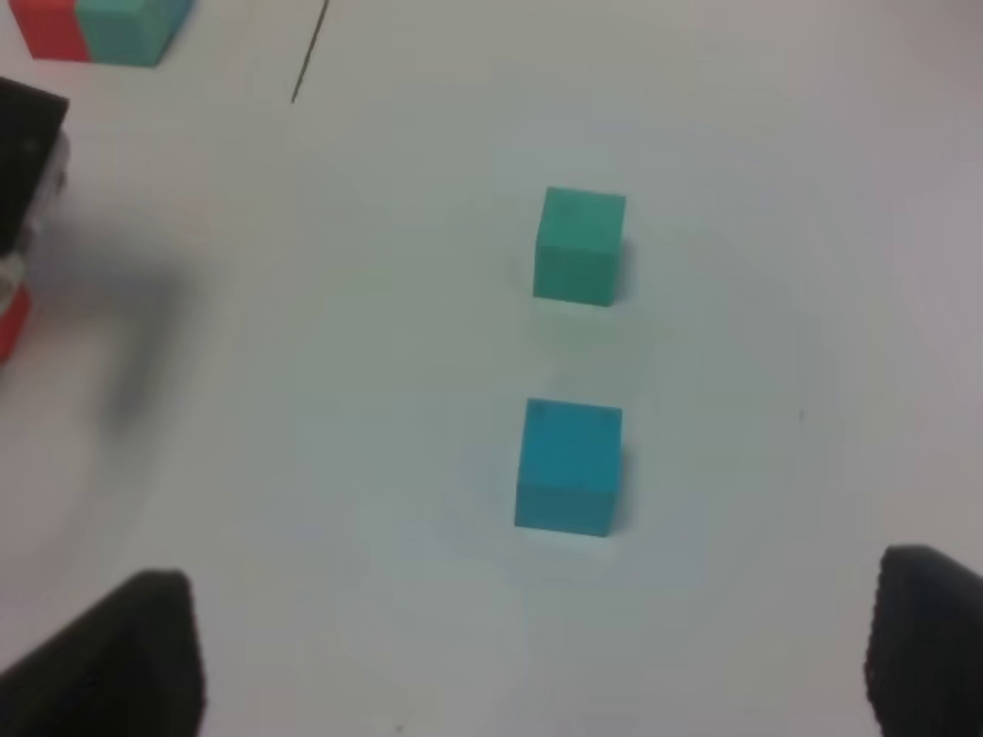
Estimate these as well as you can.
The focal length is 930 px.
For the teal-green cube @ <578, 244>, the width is 4 centimeters.
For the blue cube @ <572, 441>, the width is 4 centimeters.
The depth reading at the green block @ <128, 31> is 58 centimeters.
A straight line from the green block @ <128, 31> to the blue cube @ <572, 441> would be 40 centimeters long.
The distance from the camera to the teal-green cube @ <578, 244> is 46 centimeters.
